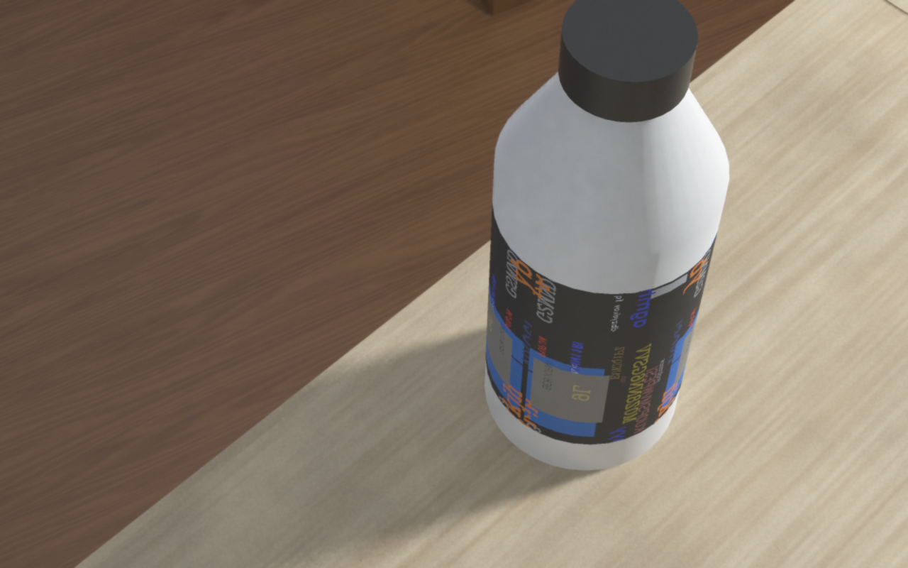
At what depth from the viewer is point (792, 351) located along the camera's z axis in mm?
466

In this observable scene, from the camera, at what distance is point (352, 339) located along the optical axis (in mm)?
1952

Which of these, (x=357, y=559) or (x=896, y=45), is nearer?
(x=357, y=559)

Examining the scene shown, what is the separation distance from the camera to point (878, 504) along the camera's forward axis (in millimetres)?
437

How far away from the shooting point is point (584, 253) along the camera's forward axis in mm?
360

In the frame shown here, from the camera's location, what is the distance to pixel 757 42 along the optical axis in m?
0.542

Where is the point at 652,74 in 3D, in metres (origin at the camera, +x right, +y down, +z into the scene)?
(0.043, -0.045, 0.332)

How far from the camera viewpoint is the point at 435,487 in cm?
43.9

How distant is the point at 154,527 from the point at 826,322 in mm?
210

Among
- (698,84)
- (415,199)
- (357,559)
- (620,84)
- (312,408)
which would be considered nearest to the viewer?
(620,84)

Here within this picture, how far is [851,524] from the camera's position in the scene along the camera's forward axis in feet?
1.420

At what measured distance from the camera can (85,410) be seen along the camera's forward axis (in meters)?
1.889

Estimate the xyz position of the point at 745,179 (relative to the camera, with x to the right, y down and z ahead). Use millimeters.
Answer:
(96, -34, 506)

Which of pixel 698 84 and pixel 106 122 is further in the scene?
pixel 106 122

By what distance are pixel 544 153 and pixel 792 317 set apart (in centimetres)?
14.9

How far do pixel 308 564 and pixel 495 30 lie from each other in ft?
6.243

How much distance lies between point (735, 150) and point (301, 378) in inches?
56.78

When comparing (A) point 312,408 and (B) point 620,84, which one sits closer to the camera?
(B) point 620,84

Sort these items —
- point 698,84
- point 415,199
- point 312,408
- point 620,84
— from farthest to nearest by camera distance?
point 415,199 → point 698,84 → point 312,408 → point 620,84

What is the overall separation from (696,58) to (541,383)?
1893 mm

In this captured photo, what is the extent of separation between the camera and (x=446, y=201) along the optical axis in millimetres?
2083

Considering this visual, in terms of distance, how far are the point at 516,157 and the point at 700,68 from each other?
1916mm

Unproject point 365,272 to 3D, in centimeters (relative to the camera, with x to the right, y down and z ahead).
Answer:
(-11.5, -1.4, 201.3)
